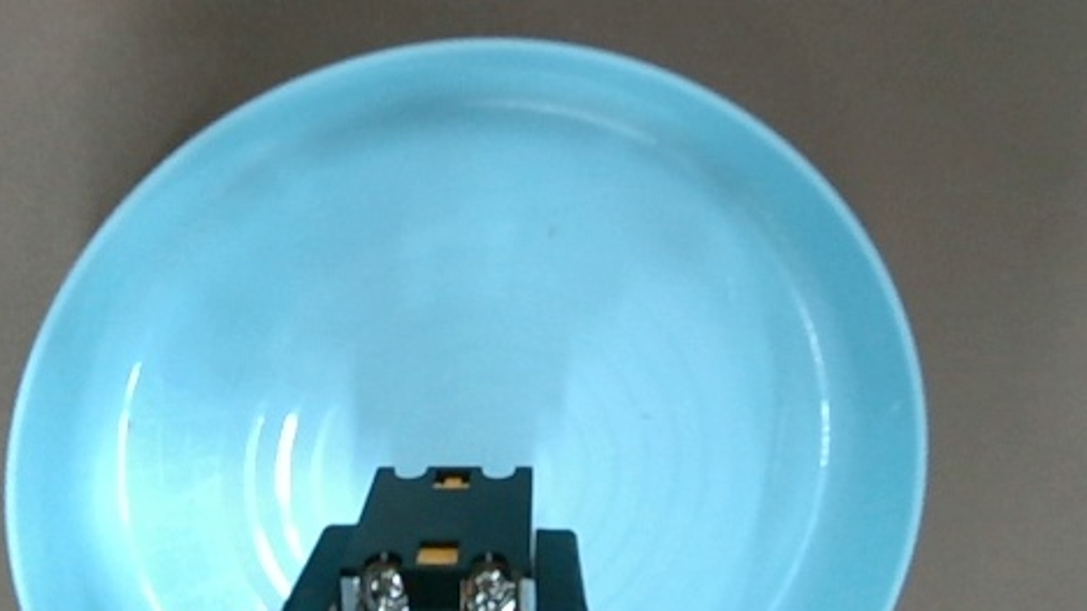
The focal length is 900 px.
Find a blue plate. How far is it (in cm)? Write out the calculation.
Position in the image: (498, 254)
Edges: (36, 350), (916, 368)
Apparent size = √((916 − 36)² + (368 − 350)²) = 880 px
Actual size ≈ 17.4 cm
Distance from the camera = focal length × actual size ÷ apparent size = 900 × 17.4 ÷ 880 = 17.8 cm
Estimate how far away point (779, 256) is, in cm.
19.1
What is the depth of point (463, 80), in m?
0.173
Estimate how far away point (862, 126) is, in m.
0.198
